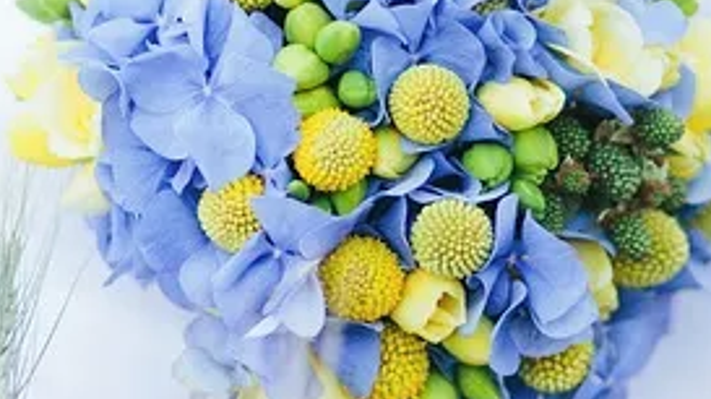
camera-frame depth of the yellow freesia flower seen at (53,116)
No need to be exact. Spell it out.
Sixty-five centimetres.
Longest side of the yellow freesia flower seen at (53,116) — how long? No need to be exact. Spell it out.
Six centimetres.
